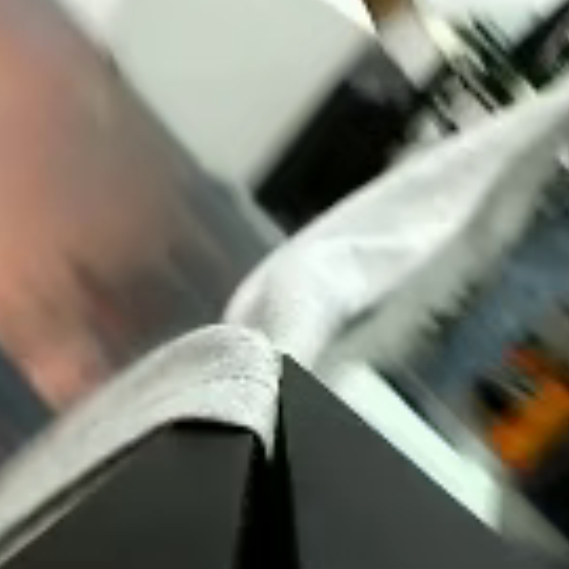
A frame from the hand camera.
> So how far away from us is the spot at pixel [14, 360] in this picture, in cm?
87.3
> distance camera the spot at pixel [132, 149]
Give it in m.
1.237
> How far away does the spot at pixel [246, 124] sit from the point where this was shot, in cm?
284.8
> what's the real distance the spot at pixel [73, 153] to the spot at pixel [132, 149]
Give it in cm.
11.1
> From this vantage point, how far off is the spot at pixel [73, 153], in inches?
44.9
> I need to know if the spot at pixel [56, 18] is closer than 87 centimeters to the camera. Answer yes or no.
No
